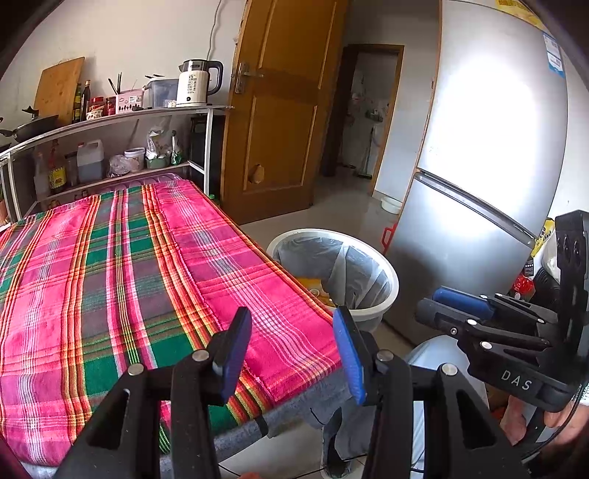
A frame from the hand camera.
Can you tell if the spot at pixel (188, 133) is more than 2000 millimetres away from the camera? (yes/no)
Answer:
No
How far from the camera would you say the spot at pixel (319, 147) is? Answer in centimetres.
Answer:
154.1 centimetres
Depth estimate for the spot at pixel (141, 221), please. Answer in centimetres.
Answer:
32.9 centimetres
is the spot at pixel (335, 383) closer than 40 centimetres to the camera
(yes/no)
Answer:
Yes
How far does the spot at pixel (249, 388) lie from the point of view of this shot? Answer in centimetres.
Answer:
14.6 centimetres
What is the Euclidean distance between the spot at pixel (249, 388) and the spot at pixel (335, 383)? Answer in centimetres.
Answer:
8.1 centimetres
